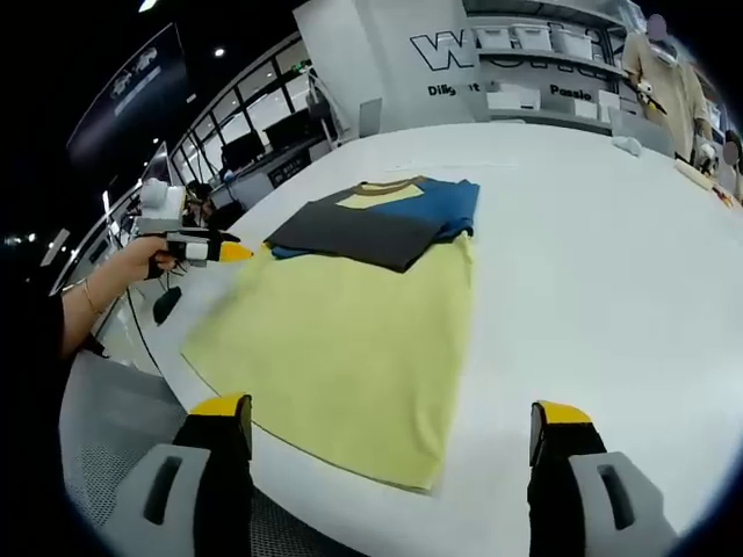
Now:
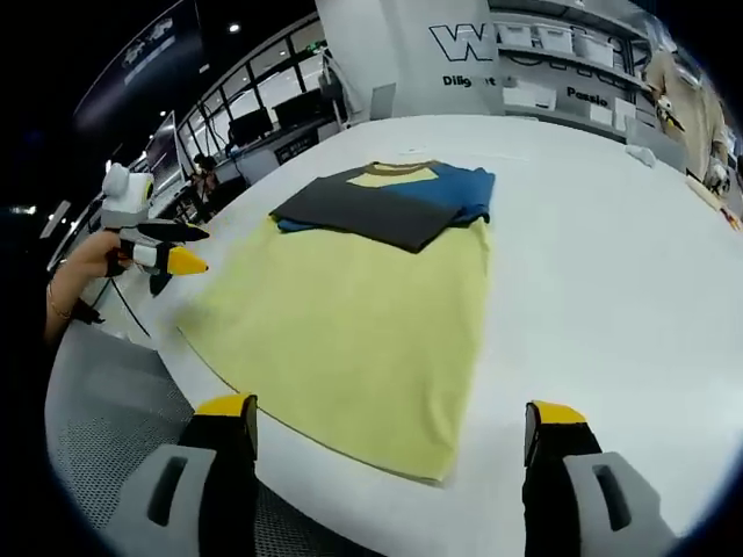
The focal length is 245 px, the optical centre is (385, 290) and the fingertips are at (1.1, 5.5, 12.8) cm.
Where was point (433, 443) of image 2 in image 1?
[420, 454]
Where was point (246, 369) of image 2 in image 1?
[247, 390]
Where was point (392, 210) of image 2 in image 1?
[380, 231]
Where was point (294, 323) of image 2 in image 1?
[290, 345]
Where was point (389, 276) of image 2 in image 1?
[377, 297]
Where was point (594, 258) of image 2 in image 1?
[582, 258]
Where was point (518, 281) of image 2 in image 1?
[502, 291]
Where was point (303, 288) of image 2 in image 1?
[298, 312]
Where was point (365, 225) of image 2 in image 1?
[354, 248]
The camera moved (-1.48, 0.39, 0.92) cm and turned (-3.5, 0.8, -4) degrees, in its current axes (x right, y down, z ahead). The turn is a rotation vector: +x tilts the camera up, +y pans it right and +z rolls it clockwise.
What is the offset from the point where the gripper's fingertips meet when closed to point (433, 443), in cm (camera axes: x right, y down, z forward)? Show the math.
Same point in image 1: (420, 454)
Lens distortion: too large to triangulate
Depth by eye ≈ 12.1 cm
Right of the camera ≈ 2.8 cm
Down from the camera ≈ 9.0 cm
From the fingertips = (right, down, depth) − fingertips = (2.8, 9.0, 12.1) − (1.1, 5.5, 12.8) = (1.7, 3.5, -0.7) cm
Between the fingers? no
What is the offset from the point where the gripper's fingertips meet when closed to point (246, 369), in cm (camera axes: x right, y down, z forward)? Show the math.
Same point in image 1: (247, 390)
Lens distortion: too large to triangulate
Depth by eye ≈ 18.3 cm
Right of the camera ≈ -12.3 cm
Down from the camera ≈ 7.0 cm
From the fingertips = (right, down, depth) − fingertips = (-12.3, 7.0, 18.3) − (1.1, 5.5, 12.8) = (-13.4, 1.5, 5.5) cm
Between the fingers? no
